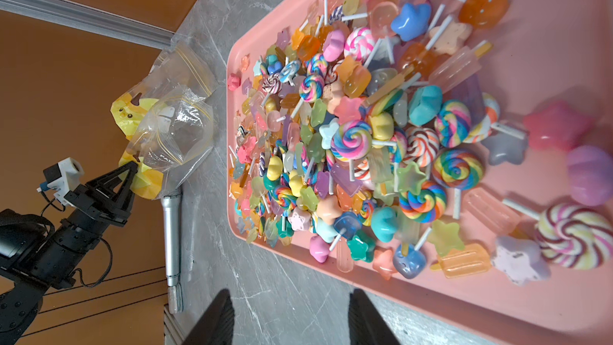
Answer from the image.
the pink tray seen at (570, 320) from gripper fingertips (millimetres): 142
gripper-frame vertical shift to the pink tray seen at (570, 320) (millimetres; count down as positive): 36
